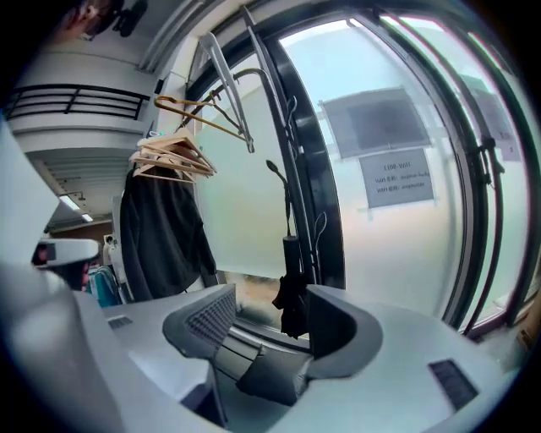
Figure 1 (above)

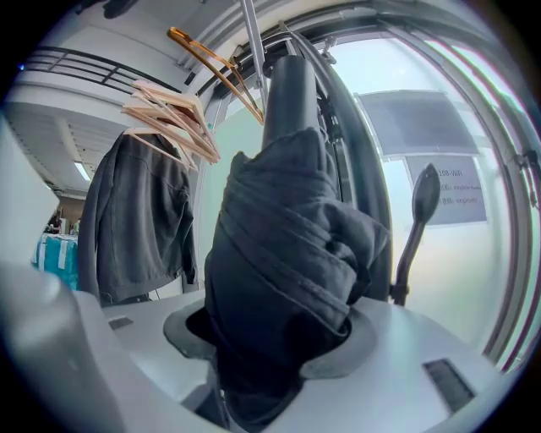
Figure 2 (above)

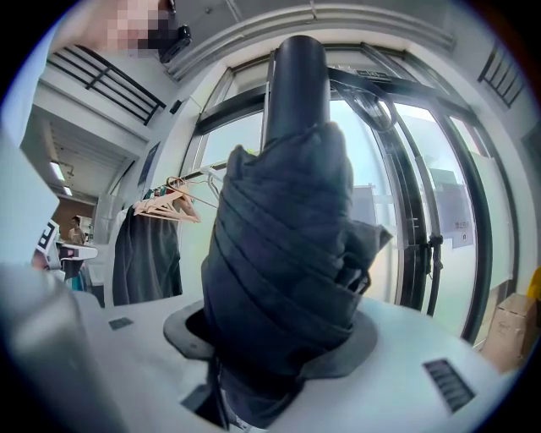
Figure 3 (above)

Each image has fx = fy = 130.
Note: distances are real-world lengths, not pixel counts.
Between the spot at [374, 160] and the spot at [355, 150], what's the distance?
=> 121 mm
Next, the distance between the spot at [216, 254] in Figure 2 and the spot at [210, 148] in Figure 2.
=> 568 mm
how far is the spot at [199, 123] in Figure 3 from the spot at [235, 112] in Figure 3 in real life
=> 477 mm
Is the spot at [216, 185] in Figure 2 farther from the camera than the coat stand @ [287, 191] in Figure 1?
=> Yes
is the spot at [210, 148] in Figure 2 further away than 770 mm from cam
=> No
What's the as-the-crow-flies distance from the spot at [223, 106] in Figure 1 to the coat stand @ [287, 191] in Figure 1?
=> 1015 mm
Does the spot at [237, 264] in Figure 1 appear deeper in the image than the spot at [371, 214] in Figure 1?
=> Yes
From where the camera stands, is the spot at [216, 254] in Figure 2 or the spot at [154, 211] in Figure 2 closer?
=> The spot at [216, 254] in Figure 2
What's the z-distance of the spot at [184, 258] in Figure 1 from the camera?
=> 635 mm
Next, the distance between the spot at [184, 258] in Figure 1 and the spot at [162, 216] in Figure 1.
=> 270 mm
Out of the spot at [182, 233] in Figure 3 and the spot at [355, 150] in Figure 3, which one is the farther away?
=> The spot at [182, 233] in Figure 3
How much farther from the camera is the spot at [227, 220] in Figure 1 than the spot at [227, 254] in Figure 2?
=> 737 mm
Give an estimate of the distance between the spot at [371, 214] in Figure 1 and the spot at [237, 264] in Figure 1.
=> 795 mm
